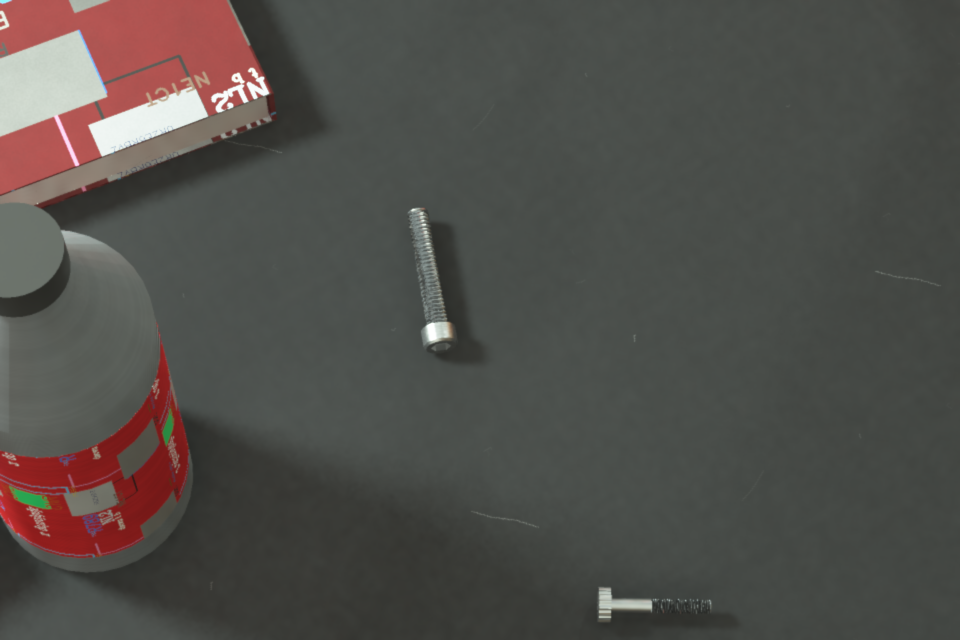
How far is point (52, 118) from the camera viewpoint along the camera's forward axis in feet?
2.823

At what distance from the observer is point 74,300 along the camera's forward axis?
68.1 cm

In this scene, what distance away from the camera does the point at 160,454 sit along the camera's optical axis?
29.92 inches

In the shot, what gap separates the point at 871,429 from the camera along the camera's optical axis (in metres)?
0.835

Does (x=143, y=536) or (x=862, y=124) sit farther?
(x=862, y=124)

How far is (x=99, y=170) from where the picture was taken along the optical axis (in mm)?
866

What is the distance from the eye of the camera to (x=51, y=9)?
0.880 meters

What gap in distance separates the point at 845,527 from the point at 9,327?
307 millimetres

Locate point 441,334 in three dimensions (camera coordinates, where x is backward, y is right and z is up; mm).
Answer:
(-835, -14, -5)

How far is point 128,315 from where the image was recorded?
702 millimetres

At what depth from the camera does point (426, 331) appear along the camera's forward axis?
2.746 feet

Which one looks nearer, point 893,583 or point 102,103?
point 893,583

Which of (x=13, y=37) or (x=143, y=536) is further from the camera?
(x=13, y=37)

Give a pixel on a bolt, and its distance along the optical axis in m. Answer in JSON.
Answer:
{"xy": [645, 605], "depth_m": 0.797}

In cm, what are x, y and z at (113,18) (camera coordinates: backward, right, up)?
(-87.9, -13.7, 11.3)

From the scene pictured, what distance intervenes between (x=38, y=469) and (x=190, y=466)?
101 millimetres

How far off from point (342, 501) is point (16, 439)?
0.153 m

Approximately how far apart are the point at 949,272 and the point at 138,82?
30.6 cm
